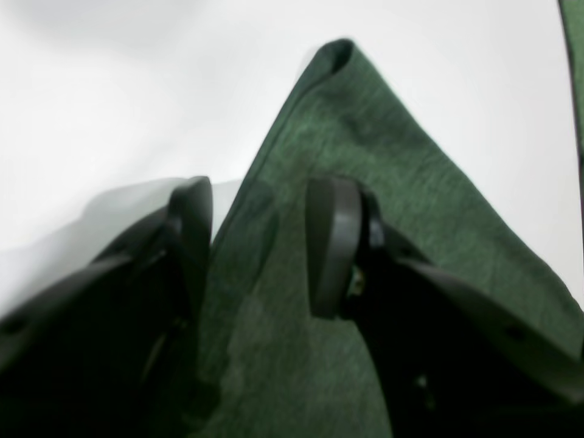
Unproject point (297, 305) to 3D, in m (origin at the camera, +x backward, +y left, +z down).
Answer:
(-0.139, -0.002, 0.036)

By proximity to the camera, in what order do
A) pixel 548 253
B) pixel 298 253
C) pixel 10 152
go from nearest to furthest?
pixel 10 152, pixel 298 253, pixel 548 253

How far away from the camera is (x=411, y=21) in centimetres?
20.4

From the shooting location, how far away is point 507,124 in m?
0.269

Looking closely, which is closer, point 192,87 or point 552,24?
point 192,87

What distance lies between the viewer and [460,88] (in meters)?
0.233

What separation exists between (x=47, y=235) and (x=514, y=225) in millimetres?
305

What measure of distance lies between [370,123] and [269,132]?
0.057 m

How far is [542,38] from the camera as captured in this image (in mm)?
310

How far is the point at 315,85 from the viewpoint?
6.24 inches

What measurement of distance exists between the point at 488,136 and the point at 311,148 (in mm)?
173

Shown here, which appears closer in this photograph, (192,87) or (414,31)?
(192,87)

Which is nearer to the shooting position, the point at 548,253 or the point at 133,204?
the point at 133,204

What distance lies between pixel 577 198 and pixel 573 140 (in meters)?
0.058

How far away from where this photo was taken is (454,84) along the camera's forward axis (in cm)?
22.9

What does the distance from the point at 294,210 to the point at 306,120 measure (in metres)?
0.044

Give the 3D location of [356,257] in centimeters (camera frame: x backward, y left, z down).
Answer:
(-9.0, -1.7, 1.0)

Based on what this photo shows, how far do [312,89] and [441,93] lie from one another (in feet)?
0.359

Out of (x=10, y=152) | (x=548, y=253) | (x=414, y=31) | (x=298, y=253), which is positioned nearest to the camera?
(x=10, y=152)

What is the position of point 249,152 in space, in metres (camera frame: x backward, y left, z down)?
(-0.140, 0.018, -0.028)

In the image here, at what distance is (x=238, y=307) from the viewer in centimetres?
12.4

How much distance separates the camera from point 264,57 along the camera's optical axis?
0.478 ft

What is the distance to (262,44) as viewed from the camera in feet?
0.477
